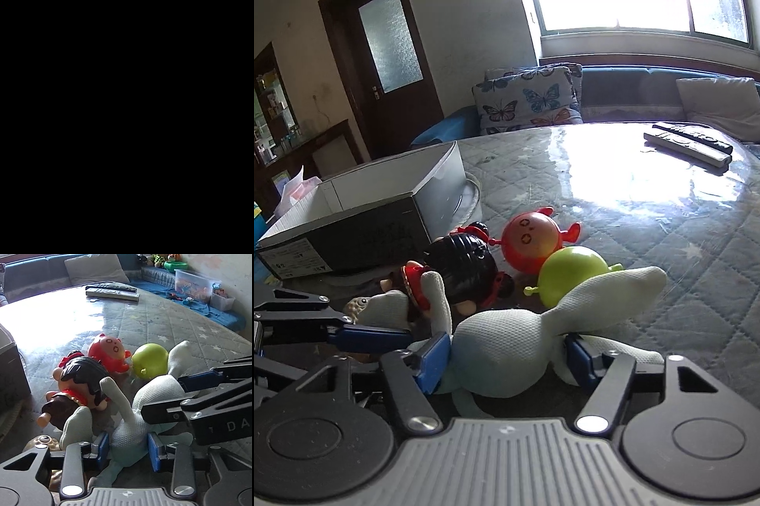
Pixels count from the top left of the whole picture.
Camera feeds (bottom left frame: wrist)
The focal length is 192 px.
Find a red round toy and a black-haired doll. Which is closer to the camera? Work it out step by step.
Red round toy: pixel (108, 353), depth ≈ 22.5 cm
Black-haired doll: pixel (81, 378), depth ≈ 17.7 cm
Comparison: 17.7 < 22.5
Answer: black-haired doll
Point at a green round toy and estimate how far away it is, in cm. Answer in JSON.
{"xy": [149, 361], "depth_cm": 22.4}
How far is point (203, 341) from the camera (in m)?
0.361
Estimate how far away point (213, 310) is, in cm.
147.4
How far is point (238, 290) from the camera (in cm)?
147.7
